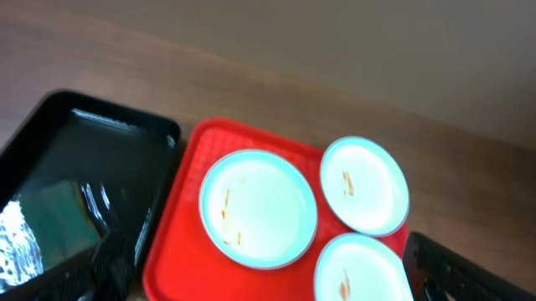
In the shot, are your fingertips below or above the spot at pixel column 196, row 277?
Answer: above
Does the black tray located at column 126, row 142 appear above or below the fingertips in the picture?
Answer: above
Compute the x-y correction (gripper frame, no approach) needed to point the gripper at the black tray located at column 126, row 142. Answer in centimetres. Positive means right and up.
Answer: (-21.5, -9.7)
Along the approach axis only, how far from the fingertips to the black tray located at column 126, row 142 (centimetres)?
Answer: 30.3
